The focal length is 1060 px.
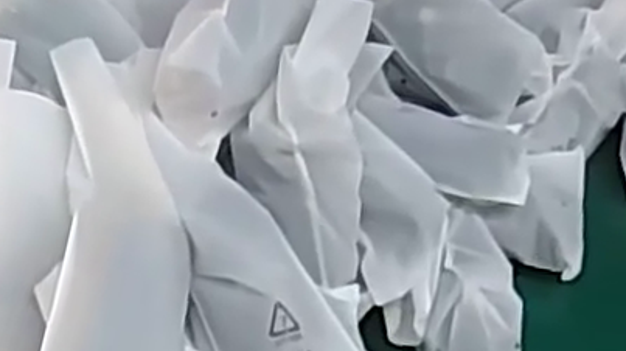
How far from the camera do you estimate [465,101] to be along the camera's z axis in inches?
18.19

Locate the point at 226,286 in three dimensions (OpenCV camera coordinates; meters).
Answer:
(-0.030, 0.038, 0.364)

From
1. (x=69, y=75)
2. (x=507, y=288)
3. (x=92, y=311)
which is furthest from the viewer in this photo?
(x=507, y=288)

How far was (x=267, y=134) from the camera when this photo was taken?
1.255ft

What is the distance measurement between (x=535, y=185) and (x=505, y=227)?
22 millimetres

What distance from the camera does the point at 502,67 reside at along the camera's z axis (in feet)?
1.517

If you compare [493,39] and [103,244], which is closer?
[103,244]

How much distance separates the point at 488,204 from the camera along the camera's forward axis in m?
0.446

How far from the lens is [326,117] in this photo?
0.388 metres

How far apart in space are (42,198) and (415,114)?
161mm

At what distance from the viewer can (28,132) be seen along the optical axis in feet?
1.220

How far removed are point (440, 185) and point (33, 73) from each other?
6.61 inches

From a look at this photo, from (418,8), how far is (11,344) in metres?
0.214

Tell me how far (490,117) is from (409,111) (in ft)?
0.134

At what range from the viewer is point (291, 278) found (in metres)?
0.371

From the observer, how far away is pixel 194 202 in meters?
0.375

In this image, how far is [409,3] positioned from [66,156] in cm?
16.0

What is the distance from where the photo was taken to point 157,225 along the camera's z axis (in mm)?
357

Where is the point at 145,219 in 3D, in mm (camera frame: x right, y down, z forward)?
(-57, 15, 356)

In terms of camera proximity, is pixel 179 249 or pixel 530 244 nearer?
pixel 179 249

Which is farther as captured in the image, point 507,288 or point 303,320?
point 507,288

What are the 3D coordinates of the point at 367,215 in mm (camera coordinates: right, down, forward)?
(21, 15, 418)

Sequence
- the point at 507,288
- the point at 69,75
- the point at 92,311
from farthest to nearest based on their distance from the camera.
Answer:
the point at 507,288 > the point at 69,75 > the point at 92,311
